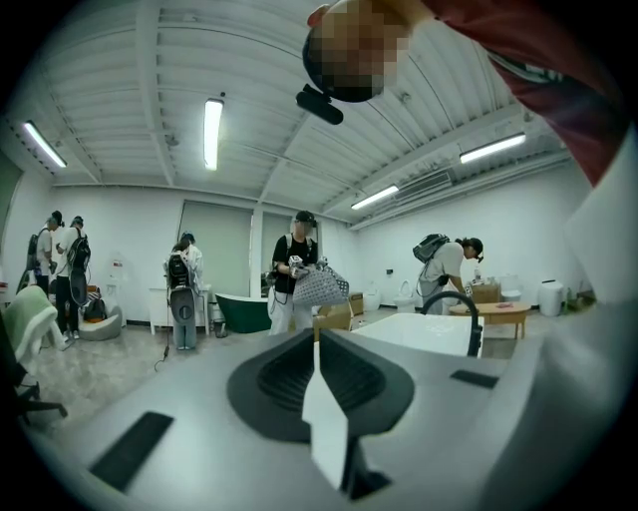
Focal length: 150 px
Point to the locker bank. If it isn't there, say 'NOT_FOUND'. NOT_FOUND
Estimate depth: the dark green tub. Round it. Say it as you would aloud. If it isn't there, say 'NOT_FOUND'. two hundred twenty centimetres
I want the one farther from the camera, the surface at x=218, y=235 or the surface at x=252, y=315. the surface at x=218, y=235
